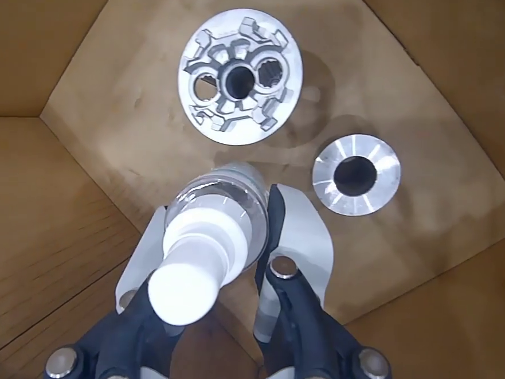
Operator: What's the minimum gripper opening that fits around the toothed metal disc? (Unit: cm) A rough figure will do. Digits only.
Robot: 6
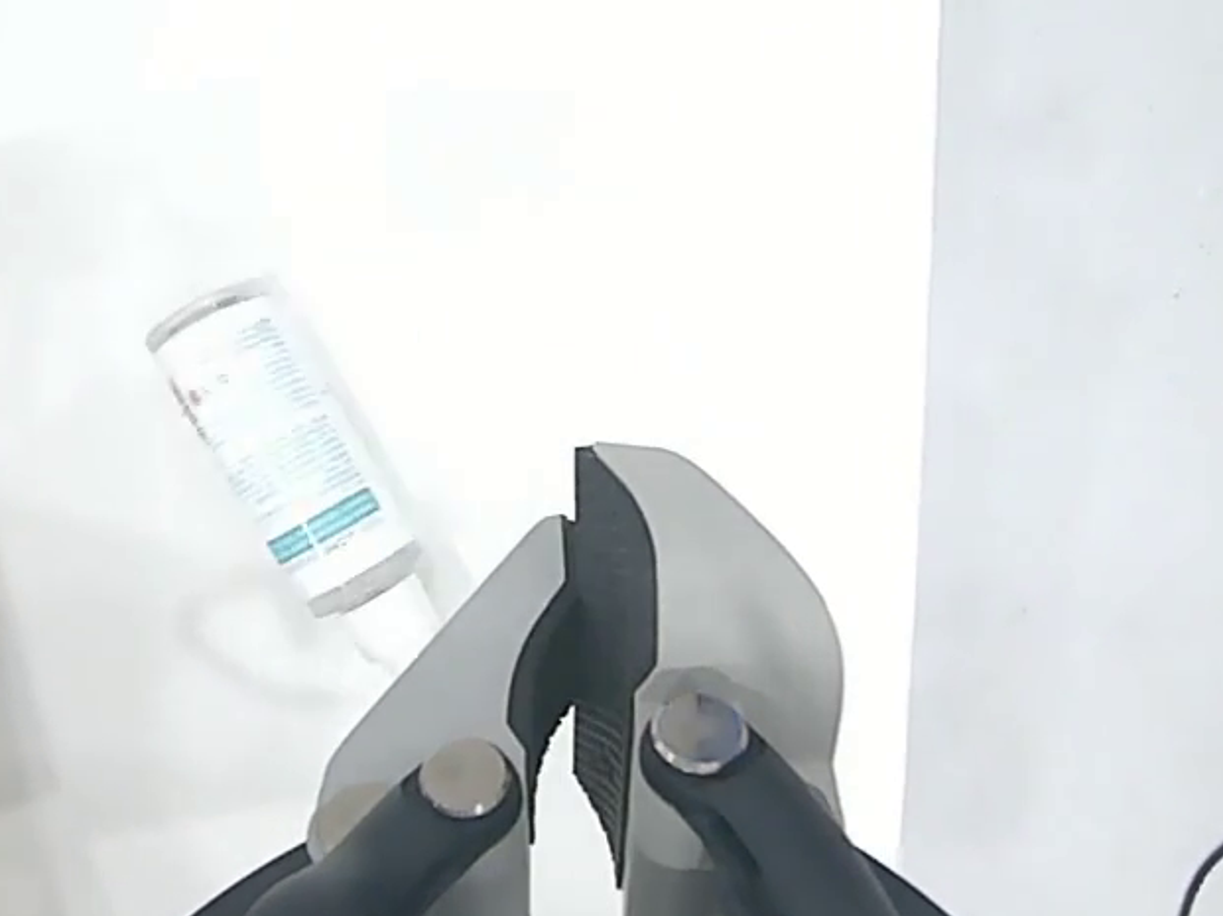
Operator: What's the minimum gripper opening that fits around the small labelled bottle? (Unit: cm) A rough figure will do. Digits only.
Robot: 5
